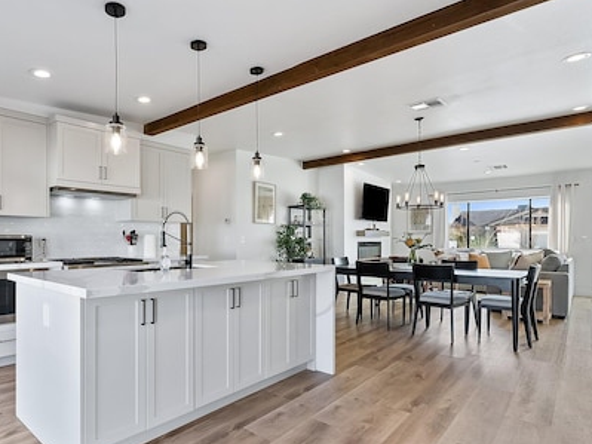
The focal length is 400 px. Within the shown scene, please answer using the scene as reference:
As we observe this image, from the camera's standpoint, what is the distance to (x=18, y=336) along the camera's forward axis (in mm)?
2247

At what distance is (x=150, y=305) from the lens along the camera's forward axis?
6.90 ft

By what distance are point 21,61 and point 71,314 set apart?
2349 millimetres

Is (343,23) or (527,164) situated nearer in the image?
(343,23)

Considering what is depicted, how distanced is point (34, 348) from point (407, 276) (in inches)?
170

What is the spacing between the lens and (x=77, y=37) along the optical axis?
2.66 meters

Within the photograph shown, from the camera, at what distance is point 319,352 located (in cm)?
349

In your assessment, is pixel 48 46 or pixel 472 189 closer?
pixel 48 46

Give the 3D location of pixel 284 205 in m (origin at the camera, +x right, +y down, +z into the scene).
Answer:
(-0.27, -0.29, 7.32)

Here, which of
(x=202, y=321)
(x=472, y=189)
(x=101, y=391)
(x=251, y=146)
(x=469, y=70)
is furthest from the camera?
(x=472, y=189)

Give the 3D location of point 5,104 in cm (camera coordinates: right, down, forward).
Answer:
(-291, -118, 365)

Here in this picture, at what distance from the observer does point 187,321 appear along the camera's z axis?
2.33 m

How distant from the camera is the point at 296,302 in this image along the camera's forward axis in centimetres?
326

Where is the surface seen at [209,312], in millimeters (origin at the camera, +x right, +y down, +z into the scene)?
(-557, 577, 2479)

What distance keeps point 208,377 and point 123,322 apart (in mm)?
759

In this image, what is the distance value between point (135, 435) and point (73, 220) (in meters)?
2.98

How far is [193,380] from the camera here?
236 cm

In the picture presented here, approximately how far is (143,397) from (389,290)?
12.8 ft

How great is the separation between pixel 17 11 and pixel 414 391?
12.4 ft

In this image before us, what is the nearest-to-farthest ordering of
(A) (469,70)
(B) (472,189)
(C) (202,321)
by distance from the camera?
(C) (202,321)
(A) (469,70)
(B) (472,189)

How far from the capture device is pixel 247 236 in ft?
21.1

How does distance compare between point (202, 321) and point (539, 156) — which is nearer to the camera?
point (202, 321)

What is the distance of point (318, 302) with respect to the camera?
3.51 m
